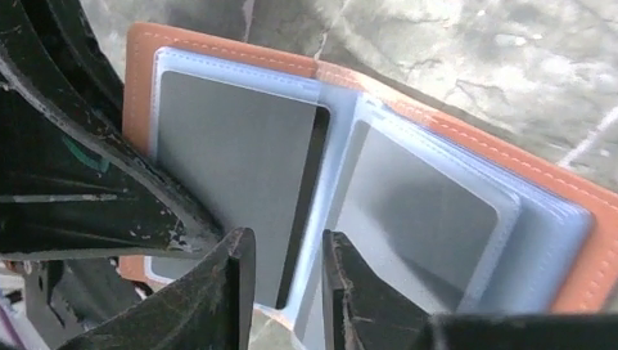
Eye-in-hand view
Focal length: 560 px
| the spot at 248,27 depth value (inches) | 8.0 |
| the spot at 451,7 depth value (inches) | 5.8 |
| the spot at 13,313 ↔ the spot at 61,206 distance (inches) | 12.8 |
